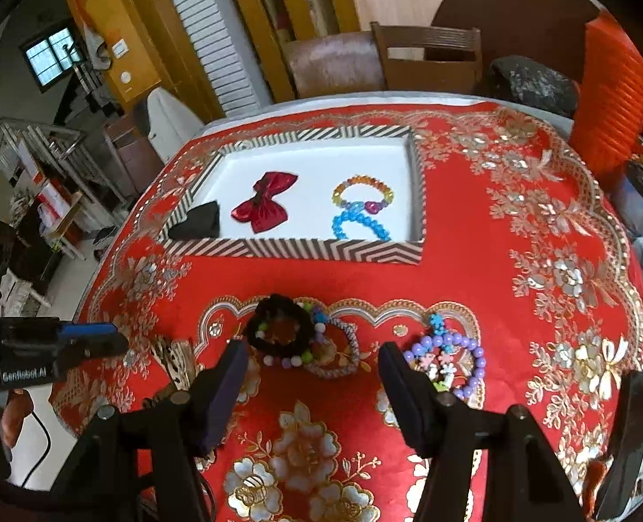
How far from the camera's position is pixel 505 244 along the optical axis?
9.49 inches

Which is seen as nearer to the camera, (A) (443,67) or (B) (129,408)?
(B) (129,408)

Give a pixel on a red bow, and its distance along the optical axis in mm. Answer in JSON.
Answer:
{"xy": [261, 204], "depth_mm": 330}

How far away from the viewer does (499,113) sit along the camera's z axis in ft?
1.252

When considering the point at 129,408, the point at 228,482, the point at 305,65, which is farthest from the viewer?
the point at 305,65

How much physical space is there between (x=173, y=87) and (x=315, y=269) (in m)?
1.185

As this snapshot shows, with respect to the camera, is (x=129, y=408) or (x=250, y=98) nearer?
(x=129, y=408)

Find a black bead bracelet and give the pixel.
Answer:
(281, 328)

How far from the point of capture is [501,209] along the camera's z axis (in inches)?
10.61

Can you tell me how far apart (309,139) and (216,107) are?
992 mm

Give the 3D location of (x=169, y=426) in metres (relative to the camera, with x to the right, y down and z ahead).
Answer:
(-0.045, 0.049, 0.058)

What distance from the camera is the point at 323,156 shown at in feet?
1.280

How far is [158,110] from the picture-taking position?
2.512 feet

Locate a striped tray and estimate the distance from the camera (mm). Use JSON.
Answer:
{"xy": [305, 249], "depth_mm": 263}

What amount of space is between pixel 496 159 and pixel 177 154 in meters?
0.697

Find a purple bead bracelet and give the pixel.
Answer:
(448, 358)

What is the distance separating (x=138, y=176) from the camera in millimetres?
992

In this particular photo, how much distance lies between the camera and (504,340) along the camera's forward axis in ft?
0.614

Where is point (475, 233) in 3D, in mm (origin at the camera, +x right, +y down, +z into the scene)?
(170, -33, 258)

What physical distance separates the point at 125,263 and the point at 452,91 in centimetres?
108.3

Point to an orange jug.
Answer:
(614, 97)

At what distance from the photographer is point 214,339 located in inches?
9.73

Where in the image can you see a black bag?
(531,84)
